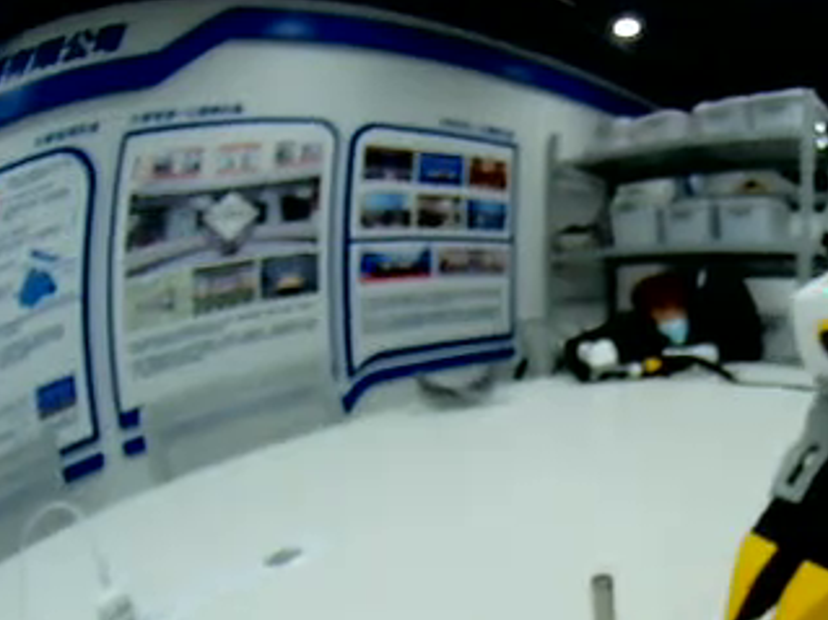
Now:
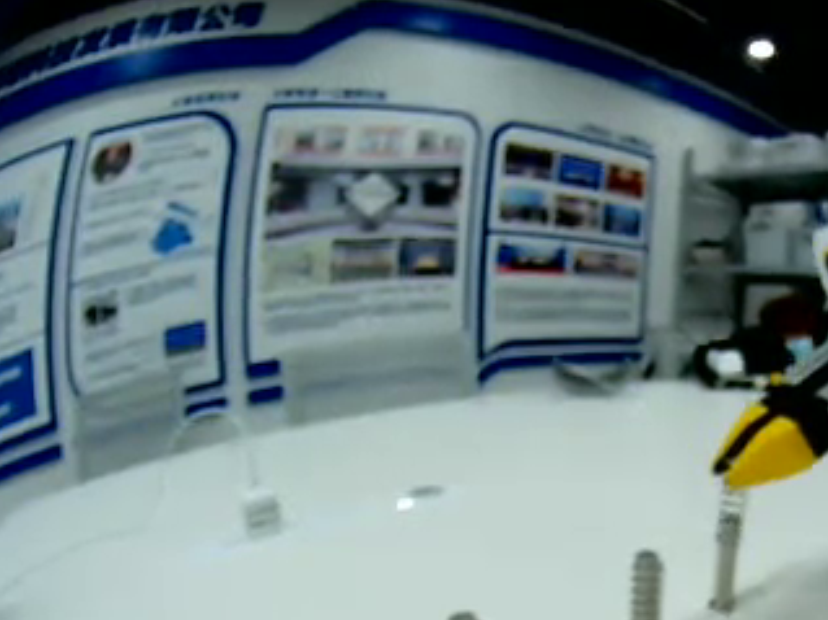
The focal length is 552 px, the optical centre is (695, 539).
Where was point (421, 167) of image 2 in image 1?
[280, 181]
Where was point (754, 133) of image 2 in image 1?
[618, 112]
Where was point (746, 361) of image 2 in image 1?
[619, 350]
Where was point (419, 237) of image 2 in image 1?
[280, 255]
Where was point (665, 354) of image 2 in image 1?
[536, 349]
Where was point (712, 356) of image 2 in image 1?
[584, 349]
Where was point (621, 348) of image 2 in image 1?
[492, 347]
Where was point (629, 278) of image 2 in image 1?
[496, 274]
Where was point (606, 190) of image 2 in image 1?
[468, 185]
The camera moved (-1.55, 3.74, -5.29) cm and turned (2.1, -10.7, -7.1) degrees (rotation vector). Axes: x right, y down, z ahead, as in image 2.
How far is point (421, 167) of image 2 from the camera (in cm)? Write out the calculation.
In image 1: (280, 181)
Lens distortion: too large to triangulate
Depth ≈ 160.4 cm
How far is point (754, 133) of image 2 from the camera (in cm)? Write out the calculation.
In image 1: (618, 112)
Lens distortion: too large to triangulate
Depth ≈ 283.9 cm
